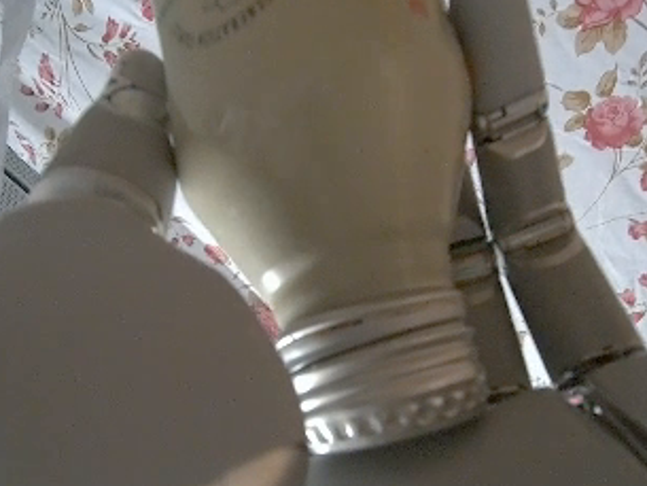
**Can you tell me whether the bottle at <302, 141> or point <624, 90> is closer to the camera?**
bottle at <302, 141>

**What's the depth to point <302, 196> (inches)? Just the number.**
3.3

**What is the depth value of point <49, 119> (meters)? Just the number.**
0.720

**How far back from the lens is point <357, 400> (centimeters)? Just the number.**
7.7

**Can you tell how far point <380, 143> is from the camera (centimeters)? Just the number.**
8.5

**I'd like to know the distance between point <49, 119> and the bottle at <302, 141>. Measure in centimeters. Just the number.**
77.3

